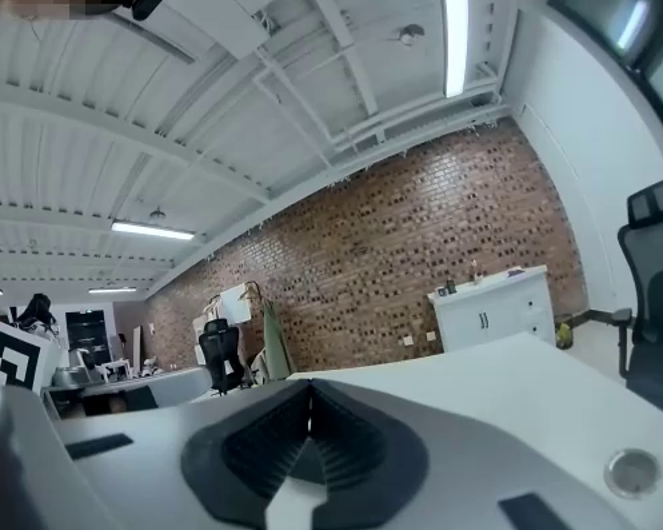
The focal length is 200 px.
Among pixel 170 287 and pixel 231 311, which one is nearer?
pixel 231 311

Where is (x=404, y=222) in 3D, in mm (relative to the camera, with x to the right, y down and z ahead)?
(777, -454, 2099)

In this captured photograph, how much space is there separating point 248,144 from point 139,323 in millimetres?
6922

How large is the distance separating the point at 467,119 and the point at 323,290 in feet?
8.457

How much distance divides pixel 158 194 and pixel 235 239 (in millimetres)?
1341

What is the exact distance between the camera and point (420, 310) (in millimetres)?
1968

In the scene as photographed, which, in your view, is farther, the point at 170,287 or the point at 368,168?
the point at 170,287

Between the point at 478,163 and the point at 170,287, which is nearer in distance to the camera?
the point at 478,163

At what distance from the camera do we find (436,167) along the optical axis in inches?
78.92

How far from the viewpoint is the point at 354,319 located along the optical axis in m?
2.221

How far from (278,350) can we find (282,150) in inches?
91.92

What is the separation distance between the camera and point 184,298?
356.7 centimetres

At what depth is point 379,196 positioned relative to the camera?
2224 millimetres

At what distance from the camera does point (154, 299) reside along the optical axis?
4272 millimetres

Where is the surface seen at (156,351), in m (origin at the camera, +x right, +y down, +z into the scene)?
(-4.935, 2.417, 4.184)

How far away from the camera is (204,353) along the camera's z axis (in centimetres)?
176.7

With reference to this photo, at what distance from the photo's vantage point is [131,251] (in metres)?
2.775
